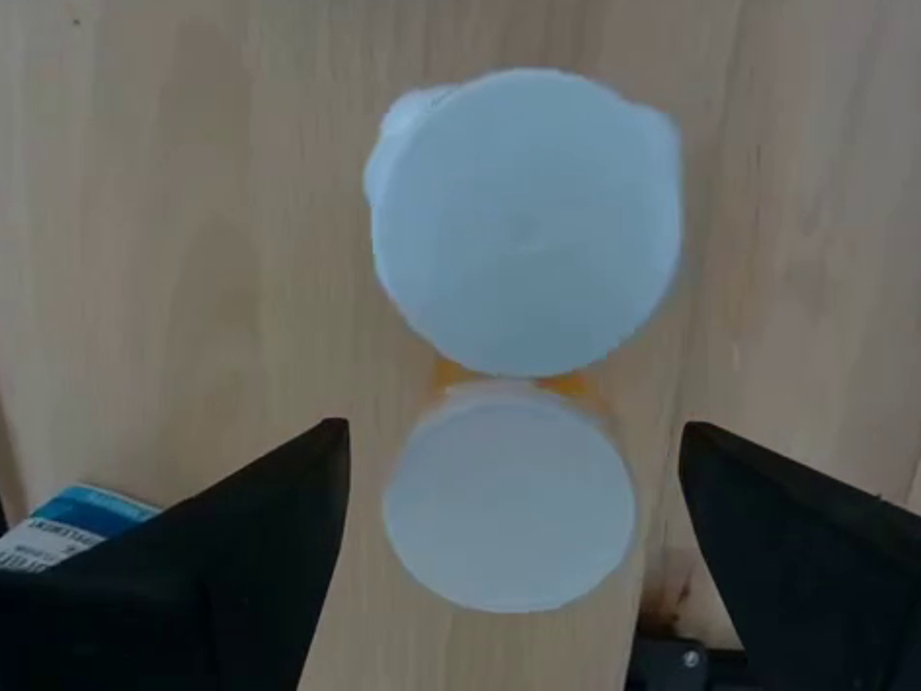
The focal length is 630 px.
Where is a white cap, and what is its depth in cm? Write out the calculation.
Pixel: (508, 496)
Edge pixels: (403, 455), (627, 551)
Size in the image = √((627 - 403)² + (551 - 455)²) = 244 px
Physical size ≈ 4.2 cm
Distance from the camera = focal length · physical size / size in the image = 630 · 4.2 / 244 = 10.8 cm
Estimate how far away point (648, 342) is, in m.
0.168
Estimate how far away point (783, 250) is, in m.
0.301
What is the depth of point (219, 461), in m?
0.190
